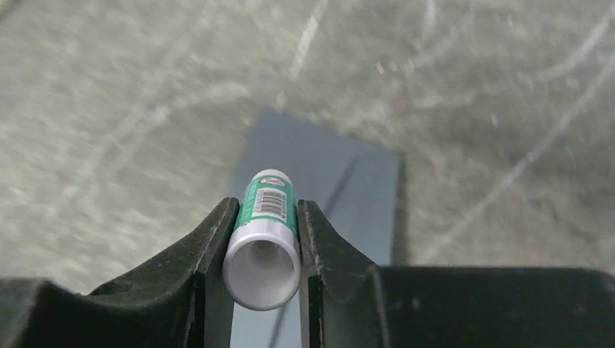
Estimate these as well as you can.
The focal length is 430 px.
The vector from the surface at [26, 121] to the surface at [426, 194] has a length of 43.2 centimeters.
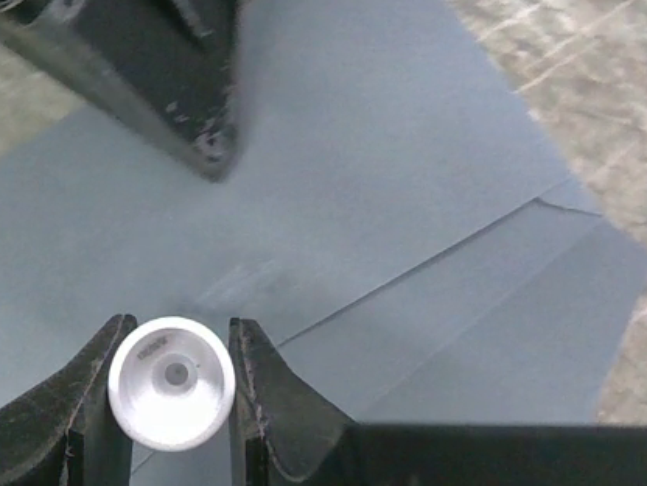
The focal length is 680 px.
The vector from the surface at [69, 145] to the surface at [145, 368] has a length of 8.3 centimeters.
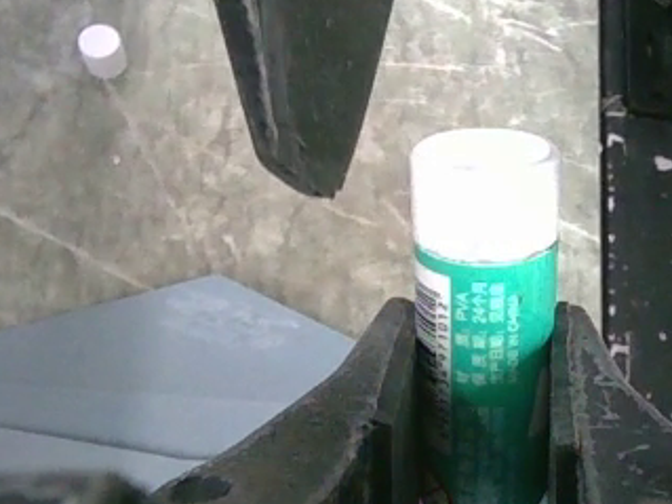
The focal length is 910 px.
The vector from the surface at [342, 32] to the surface at [382, 408] has a length of 5.0 centimeters.
